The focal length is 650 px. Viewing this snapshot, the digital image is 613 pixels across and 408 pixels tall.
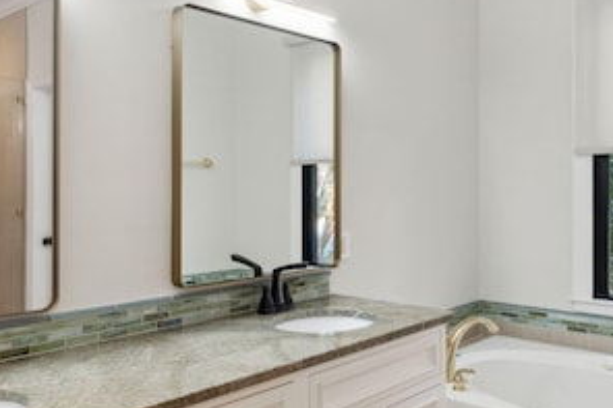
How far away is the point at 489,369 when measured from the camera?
297 cm

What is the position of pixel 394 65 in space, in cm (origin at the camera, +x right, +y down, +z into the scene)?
(38, -60, 281)

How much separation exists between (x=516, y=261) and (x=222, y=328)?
1.87m

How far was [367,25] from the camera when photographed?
2676 millimetres

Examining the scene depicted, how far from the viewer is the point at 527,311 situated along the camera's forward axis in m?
3.27

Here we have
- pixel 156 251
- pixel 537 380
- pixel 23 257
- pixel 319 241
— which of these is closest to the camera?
pixel 23 257

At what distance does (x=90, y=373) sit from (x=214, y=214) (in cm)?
73

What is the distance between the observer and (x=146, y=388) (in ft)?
4.46

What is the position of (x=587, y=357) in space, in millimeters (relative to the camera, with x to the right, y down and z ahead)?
(1248, 682, 2920)

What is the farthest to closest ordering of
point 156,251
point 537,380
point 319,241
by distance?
1. point 537,380
2. point 319,241
3. point 156,251

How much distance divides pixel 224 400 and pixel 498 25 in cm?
260

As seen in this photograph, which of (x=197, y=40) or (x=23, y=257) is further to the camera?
(x=197, y=40)

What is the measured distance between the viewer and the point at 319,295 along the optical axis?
2.49m

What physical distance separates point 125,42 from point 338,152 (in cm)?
96

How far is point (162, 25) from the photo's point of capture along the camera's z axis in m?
1.93

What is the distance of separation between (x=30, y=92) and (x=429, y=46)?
1953 millimetres

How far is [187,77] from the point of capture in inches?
78.0

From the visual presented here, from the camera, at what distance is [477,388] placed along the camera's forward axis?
2900 mm

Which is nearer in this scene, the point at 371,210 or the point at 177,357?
the point at 177,357

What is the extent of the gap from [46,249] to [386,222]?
152 cm

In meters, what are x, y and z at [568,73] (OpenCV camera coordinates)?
(1.25, -0.63, 3.12)

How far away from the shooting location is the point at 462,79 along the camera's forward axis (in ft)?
10.7

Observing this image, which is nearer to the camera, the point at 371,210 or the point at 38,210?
the point at 38,210
